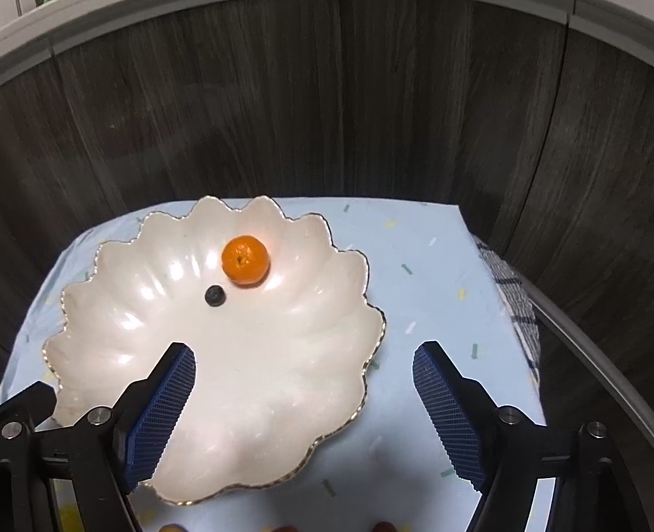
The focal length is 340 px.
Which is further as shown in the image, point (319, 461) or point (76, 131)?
point (76, 131)

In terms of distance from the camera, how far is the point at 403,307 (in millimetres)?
319

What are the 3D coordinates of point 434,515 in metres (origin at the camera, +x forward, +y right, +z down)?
(0.188, 0.082, 0.181)

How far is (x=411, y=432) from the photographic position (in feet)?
0.779

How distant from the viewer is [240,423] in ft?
0.795

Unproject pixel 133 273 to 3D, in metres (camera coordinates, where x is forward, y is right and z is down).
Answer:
(0.309, -0.198, 0.009)

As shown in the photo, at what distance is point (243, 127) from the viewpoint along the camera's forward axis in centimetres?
51.0

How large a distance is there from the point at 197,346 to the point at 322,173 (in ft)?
1.552

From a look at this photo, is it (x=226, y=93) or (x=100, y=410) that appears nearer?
(x=100, y=410)

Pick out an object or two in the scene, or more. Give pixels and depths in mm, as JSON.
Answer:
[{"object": "light blue cloth", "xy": [436, 294], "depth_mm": 326}, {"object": "checked towel", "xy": [516, 310], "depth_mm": 309}, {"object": "blueberry", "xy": [215, 296], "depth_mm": 313}, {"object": "mandarin", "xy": [245, 259], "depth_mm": 310}]

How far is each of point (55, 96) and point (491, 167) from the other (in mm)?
580

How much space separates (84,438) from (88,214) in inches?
20.24

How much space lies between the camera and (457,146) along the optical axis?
1.320 feet

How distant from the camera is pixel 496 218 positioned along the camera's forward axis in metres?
0.399

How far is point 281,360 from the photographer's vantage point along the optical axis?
282 millimetres

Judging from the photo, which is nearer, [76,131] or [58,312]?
[58,312]

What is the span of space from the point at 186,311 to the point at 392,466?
0.237 metres

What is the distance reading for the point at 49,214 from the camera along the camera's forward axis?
1.297ft
